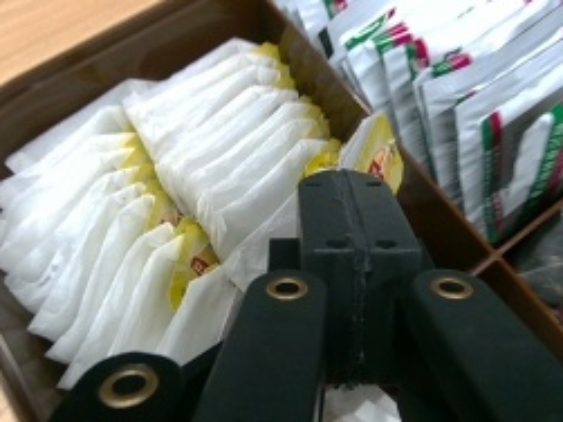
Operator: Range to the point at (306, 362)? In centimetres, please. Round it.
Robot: approx. 6 cm
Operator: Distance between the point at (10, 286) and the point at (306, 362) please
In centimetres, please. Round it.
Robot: approx. 12 cm
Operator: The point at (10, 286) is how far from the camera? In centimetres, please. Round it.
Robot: approx. 15 cm
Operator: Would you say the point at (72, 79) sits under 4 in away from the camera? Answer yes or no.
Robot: no
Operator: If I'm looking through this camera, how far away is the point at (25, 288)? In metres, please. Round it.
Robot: approx. 0.15 m
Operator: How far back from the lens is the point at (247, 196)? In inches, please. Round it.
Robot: approx. 6 in
